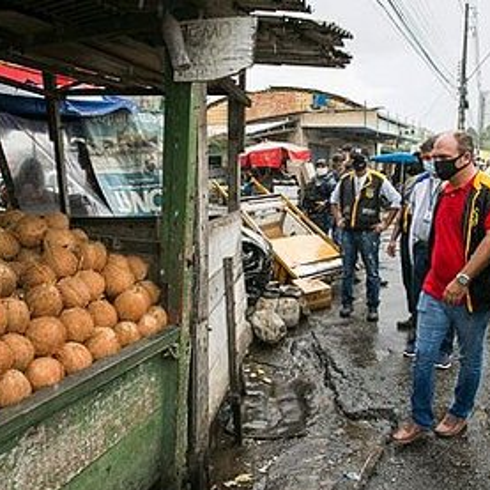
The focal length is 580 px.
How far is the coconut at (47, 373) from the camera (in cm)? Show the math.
Edges: (28, 379), (61, 364)
Physical span ≈ 14.3 cm
Span in the image = √((61 − 28)² + (379 − 364)²) = 36 px
Depth = focal length × physical span ÷ span in the image = 580 × 14.3 ÷ 36 = 230.4 cm
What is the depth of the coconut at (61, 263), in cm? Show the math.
Edges: (43, 259), (78, 259)
Physical span ≈ 16.9 cm
Span in the image = 78 − 43 = 35 px
Depth = focal length × physical span ÷ span in the image = 580 × 16.9 ÷ 35 = 280.1 cm
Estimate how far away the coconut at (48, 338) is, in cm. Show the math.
Edges: (26, 336), (66, 336)
Physical span ≈ 16.7 cm
Span in the image = 66 − 26 = 40 px
Depth = focal length × physical span ÷ span in the image = 580 × 16.7 ÷ 40 = 242.2 cm
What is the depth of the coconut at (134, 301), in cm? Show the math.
Edges: (113, 303), (151, 303)
Physical span ≈ 19.4 cm
Span in the image = 151 − 113 = 38 px
Depth = focal length × physical span ÷ span in the image = 580 × 19.4 ÷ 38 = 296.1 cm
